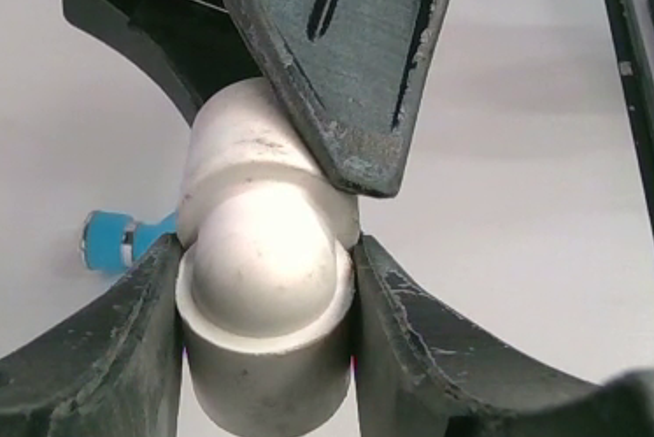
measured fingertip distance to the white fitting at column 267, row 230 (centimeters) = 3.5
